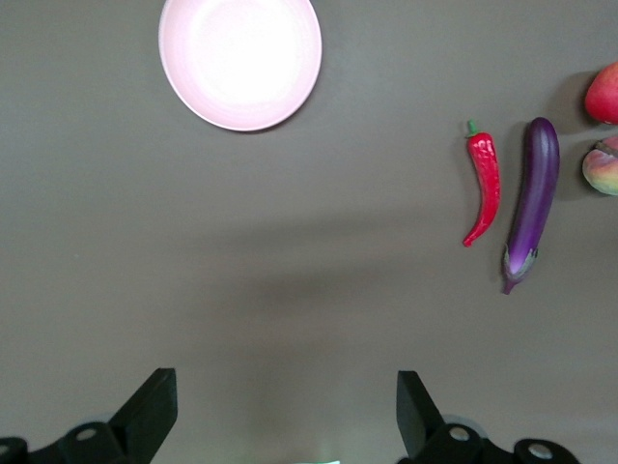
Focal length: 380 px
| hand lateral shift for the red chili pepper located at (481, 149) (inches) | 9.2 to the right |
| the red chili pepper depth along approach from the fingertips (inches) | 13.6 |
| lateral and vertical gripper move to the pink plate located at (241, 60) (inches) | 3.2 to the left; 10.2 up |
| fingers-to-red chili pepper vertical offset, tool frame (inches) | 5.8 up |
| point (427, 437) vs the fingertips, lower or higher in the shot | lower |
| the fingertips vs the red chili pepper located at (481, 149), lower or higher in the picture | lower |
